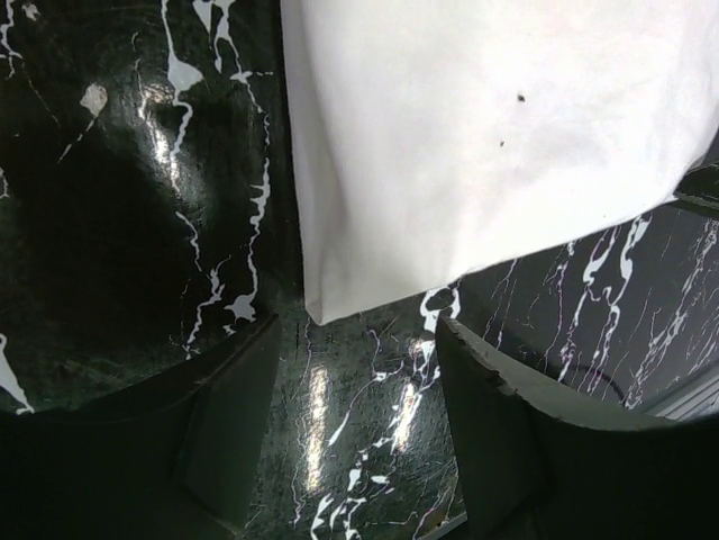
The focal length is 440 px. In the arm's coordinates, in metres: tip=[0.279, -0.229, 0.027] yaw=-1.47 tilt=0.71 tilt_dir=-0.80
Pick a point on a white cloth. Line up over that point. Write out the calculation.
White cloth: at (473, 135)
Going straight down, the gripper lands at: (349, 326)
Offset right in the picture ≈ 0.042 m
Offset up in the picture ≈ 0.062 m
Picture right, in the arm's axes = (cos(yaw), sin(yaw)) = (cos(-1.47), sin(-1.47)) = (0.101, -0.995)
Picture up, in the arm's axes = (-sin(yaw), cos(yaw)) = (0.995, 0.101)
Move = offset right × picture right + offset up × picture up = 0.042 × (0.101, -0.995) + 0.062 × (0.995, 0.101) = (0.066, -0.036) m
New position = tip + move = (0.279, -0.229) + (0.066, -0.036) = (0.345, -0.265) m
Length of the move = √(0.066² + (-0.036)²) = 0.075 m
Already lined up (within 0.02 m)? 0.075 ≥ 0.02, so no
